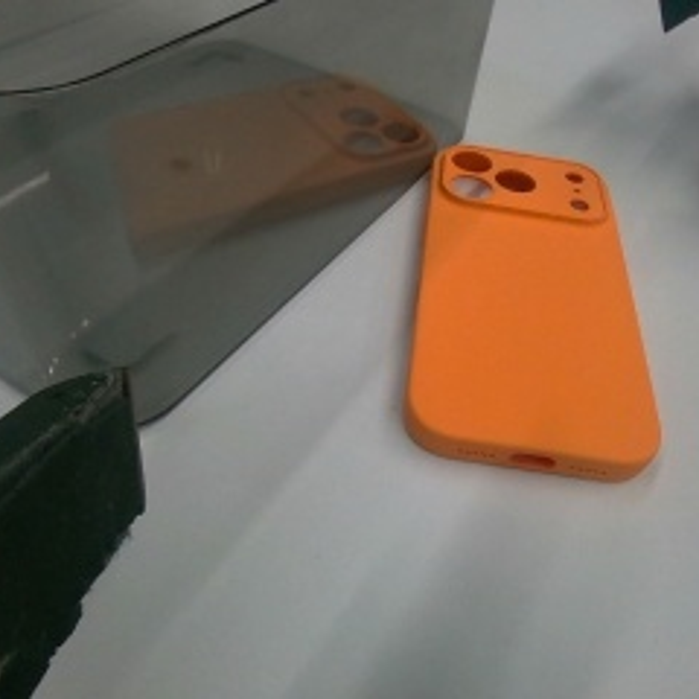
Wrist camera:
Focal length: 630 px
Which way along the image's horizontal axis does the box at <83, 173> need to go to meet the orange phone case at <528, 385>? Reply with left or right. right
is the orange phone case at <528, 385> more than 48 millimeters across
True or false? true
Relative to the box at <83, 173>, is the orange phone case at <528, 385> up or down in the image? down
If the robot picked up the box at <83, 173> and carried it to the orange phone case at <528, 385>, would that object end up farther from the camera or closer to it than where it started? farther
